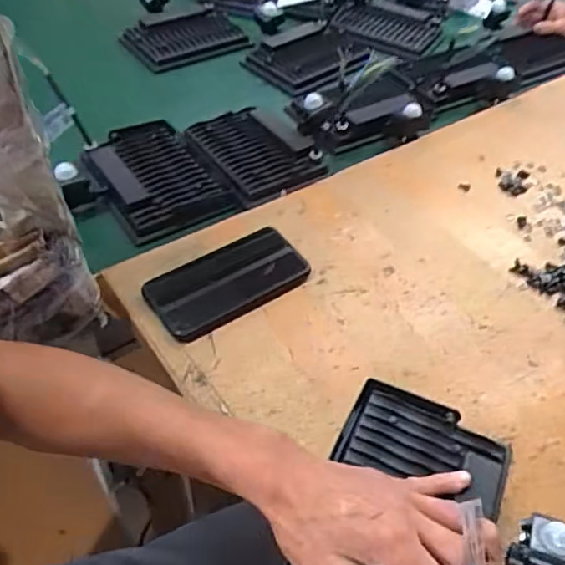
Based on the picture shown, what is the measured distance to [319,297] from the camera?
1.977 ft

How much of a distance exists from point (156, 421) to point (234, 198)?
1.236ft

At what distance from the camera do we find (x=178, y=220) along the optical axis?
0.703 metres

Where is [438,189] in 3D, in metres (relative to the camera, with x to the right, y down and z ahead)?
(0.194, -0.116, 0.737)

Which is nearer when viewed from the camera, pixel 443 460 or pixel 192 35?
pixel 443 460

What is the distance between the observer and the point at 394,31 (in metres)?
1.097

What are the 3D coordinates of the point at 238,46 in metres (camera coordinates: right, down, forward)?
(-0.078, -0.420, 1.056)

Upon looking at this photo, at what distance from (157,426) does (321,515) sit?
123 mm

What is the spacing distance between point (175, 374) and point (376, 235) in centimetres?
28.1

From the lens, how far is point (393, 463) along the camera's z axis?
1.524 ft

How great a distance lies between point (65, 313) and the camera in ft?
1.751

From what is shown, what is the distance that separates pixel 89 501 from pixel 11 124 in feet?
3.307

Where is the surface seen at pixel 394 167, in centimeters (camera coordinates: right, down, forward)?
(14.6, -15.0, 77.3)

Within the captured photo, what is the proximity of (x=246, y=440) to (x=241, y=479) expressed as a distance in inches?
1.03

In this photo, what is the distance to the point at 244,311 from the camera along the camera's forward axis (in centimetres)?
58.0

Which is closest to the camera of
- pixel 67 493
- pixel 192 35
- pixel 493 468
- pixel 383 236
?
pixel 493 468

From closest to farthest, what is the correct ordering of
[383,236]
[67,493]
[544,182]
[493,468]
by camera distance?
[493,468] < [383,236] < [544,182] < [67,493]

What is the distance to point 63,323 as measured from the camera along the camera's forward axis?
54.1 centimetres

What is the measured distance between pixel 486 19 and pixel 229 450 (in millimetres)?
982

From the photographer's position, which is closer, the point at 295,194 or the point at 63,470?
the point at 295,194

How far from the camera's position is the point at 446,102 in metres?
0.931

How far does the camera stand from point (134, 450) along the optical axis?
0.407 metres

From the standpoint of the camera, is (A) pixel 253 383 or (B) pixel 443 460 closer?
(B) pixel 443 460
